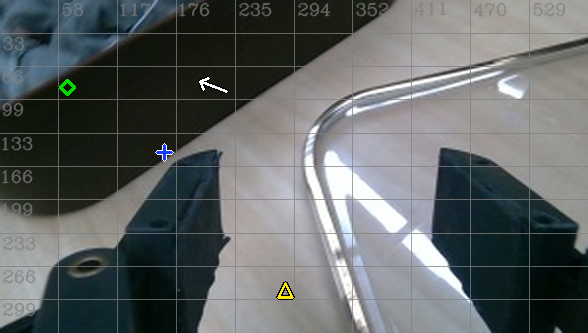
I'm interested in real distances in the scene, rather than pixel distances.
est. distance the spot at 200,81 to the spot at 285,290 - 9.0 cm
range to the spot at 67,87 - 13.7 cm
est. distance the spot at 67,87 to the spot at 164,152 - 5.8 cm
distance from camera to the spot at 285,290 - 15.7 cm
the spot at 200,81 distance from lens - 17.6 cm
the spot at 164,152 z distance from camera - 18.9 cm
